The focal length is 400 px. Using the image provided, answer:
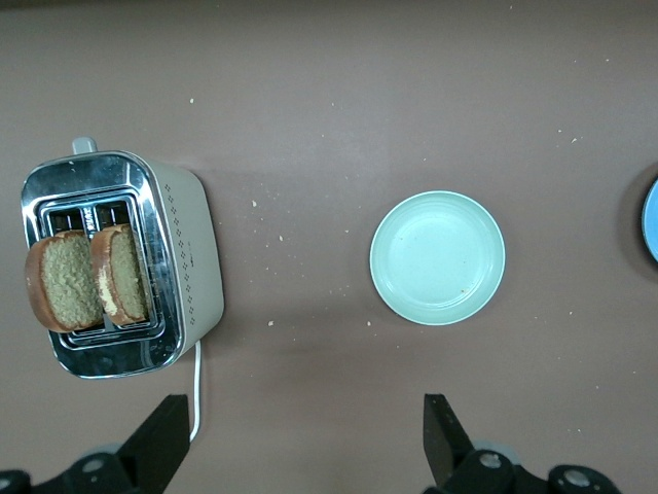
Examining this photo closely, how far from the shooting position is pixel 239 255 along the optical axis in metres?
0.604

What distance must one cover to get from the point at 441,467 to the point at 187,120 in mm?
587

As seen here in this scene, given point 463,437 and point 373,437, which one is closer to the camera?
point 463,437

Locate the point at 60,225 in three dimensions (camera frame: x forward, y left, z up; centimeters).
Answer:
(43.4, 29.9, 2.8)

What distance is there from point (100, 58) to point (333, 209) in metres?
0.409

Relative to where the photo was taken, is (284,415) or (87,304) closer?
(87,304)

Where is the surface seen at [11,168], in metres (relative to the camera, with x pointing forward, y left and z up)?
(0.597, 0.484, 0.126)

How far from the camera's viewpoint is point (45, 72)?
58.3cm

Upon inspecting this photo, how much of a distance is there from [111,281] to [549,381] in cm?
62.4

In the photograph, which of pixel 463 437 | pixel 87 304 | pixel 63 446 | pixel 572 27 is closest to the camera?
pixel 463 437

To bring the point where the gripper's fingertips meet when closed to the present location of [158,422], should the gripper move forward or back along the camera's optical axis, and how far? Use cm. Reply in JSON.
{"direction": "back", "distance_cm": 3.8}

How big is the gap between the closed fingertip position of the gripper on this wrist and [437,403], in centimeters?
5.6

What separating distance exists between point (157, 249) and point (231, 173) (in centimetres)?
20.7

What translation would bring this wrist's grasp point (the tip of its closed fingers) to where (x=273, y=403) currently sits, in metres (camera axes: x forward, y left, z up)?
(0.461, 0.081, -0.178)

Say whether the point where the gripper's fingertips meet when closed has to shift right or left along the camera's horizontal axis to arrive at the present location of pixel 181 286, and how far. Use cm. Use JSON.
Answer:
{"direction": "left", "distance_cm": 15.8}

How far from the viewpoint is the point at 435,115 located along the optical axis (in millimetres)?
582

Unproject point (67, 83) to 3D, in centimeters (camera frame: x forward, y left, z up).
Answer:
(58.4, 39.2, 24.8)

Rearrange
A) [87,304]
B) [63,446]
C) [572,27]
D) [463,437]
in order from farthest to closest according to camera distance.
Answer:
[63,446] → [572,27] → [87,304] → [463,437]

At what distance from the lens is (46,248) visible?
0.395 m

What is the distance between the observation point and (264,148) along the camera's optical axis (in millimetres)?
589

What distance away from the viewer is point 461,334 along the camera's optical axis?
61.1 centimetres

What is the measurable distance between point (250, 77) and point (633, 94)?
55.9 centimetres

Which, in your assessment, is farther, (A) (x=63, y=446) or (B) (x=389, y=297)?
(A) (x=63, y=446)

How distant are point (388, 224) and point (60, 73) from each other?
53.3 cm

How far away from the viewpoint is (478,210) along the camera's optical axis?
577mm

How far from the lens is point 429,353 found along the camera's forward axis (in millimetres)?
615

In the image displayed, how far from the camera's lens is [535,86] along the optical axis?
576 millimetres
